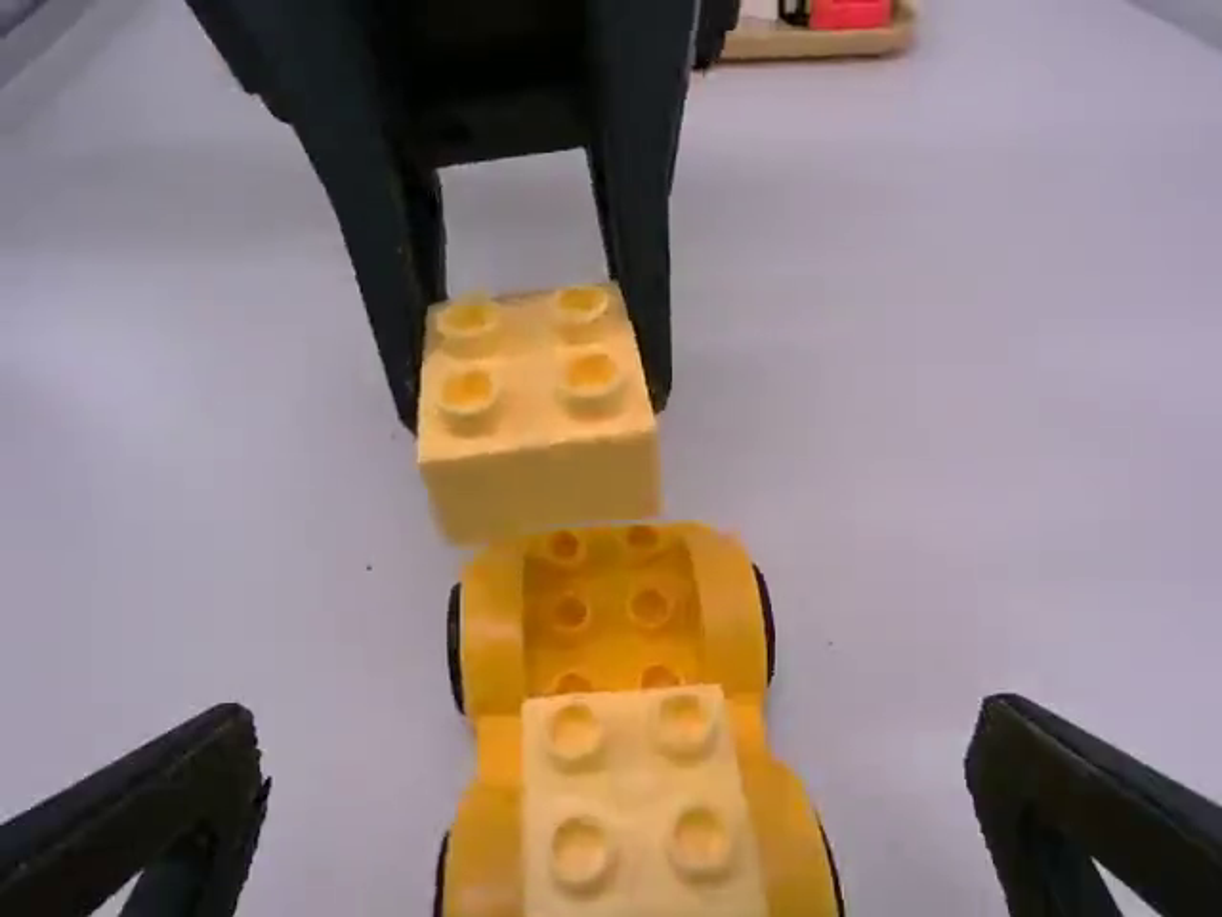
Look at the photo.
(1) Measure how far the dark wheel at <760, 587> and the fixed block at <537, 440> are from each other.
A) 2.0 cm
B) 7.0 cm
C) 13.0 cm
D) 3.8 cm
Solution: B
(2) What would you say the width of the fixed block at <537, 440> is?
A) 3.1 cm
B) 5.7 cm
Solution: A
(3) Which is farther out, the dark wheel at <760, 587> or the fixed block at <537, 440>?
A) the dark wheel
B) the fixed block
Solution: A
